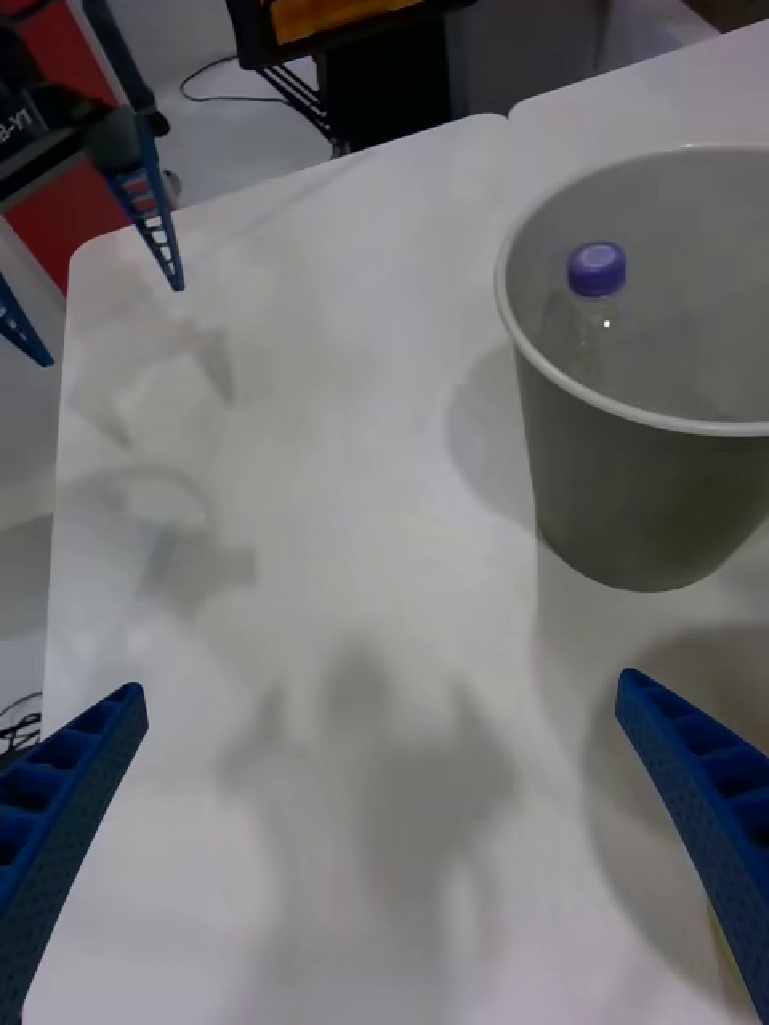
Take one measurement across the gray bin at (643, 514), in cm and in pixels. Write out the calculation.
Real span ≈ 28.0 cm
Edges: (632, 157), (632, 590)
Apparent span = 590 - 157 = 433 px
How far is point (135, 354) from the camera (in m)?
0.70
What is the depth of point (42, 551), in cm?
124.6
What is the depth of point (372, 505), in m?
0.55
